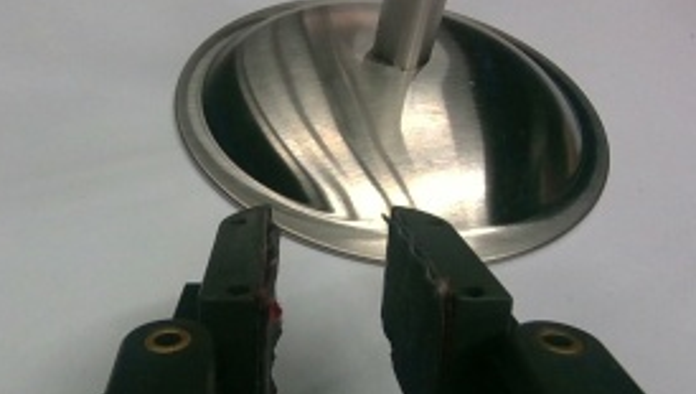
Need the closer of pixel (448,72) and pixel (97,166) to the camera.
Pixel (97,166)
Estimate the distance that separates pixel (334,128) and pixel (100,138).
~7.4 cm
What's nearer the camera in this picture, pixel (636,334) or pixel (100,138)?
Pixel (636,334)
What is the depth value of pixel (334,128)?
~17.5 cm
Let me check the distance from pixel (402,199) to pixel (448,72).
~6.2 cm
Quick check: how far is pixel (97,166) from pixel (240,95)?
~5.1 cm
